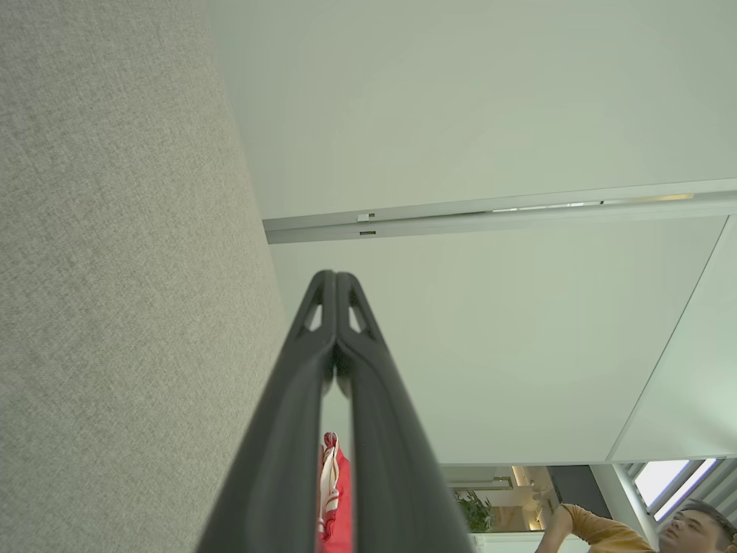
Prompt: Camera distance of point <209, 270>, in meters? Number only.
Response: 0.252

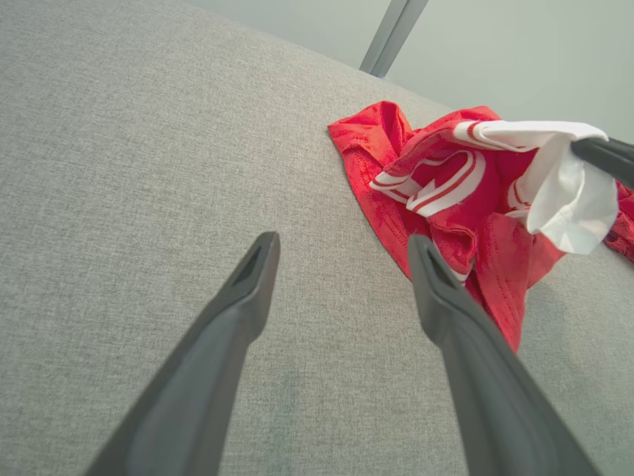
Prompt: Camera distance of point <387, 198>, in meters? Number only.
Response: 0.243

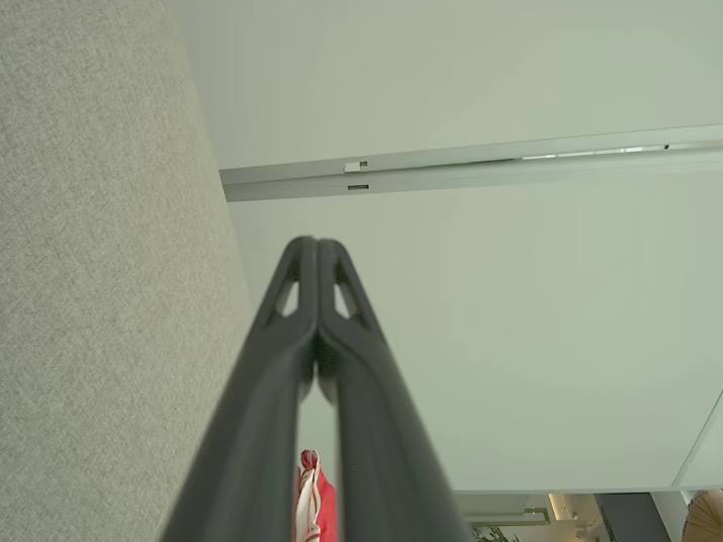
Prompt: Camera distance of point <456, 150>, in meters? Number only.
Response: 0.746

